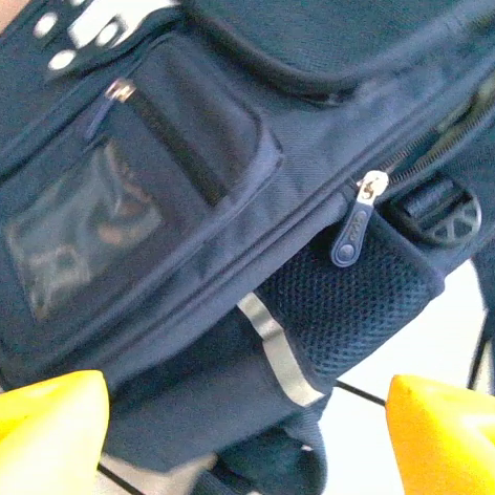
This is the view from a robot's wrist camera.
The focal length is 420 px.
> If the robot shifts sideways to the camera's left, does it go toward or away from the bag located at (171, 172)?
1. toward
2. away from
1
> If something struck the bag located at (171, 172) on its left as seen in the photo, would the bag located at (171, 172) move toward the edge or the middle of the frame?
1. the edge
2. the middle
2
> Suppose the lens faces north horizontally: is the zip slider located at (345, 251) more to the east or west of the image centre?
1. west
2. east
2
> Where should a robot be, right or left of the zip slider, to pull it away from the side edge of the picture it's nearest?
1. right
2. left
2
